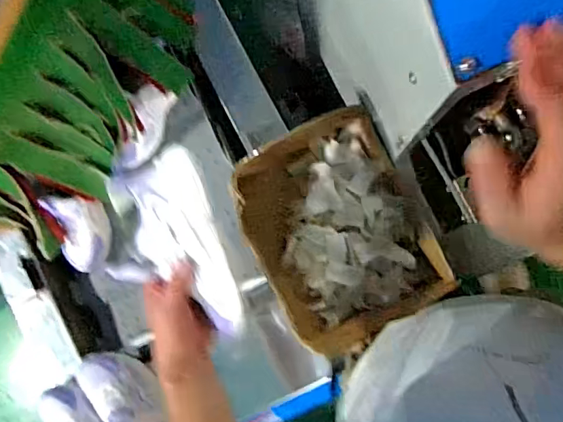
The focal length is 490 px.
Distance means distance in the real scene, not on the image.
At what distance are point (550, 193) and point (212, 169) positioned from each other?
2.039 feet

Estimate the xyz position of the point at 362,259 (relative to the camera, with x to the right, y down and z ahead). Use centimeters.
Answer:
(12.8, 7.6, 77.5)

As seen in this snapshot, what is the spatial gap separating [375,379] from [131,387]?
18.62 inches

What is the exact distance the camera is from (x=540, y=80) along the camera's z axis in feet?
1.07

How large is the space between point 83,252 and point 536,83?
804 mm

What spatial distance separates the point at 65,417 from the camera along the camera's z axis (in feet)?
2.63

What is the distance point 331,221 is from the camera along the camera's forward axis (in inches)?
31.12

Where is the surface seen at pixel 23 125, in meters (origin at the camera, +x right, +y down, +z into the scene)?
(-0.407, -0.135, 0.757)

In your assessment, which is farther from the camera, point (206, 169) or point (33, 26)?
point (206, 169)

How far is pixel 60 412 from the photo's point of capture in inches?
31.68

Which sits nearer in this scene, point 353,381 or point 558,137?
point 558,137

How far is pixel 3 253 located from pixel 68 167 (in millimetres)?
231

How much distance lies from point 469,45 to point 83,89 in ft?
2.08

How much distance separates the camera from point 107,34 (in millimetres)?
744

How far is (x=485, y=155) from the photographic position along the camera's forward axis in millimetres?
353

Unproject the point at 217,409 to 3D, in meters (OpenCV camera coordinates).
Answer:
(-0.073, 0.225, 0.553)

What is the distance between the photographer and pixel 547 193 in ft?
1.14

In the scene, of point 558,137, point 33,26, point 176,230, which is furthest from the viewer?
point 33,26

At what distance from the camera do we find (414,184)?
763mm

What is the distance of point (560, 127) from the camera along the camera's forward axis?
12.74 inches

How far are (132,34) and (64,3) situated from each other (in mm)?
108

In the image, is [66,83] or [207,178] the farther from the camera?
[207,178]

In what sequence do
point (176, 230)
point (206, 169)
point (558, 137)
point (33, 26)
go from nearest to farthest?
point (558, 137) < point (176, 230) < point (33, 26) < point (206, 169)
